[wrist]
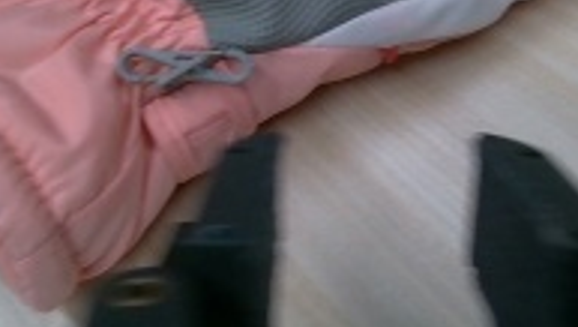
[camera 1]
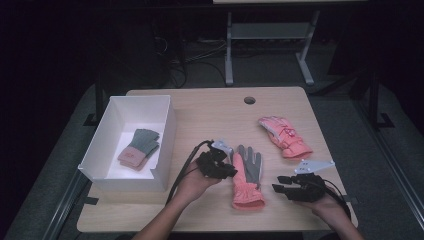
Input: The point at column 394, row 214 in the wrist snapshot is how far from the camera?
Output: Around 0.151 m.
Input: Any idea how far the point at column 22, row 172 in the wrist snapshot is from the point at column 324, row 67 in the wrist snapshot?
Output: 0.072 m or so.
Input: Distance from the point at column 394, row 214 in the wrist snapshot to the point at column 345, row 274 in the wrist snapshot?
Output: Just about 0.018 m.
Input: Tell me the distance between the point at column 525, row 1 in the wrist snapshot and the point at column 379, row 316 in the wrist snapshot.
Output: Roughly 0.095 m.
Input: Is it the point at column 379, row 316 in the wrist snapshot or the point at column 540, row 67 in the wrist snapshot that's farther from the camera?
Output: The point at column 540, row 67 in the wrist snapshot is farther.
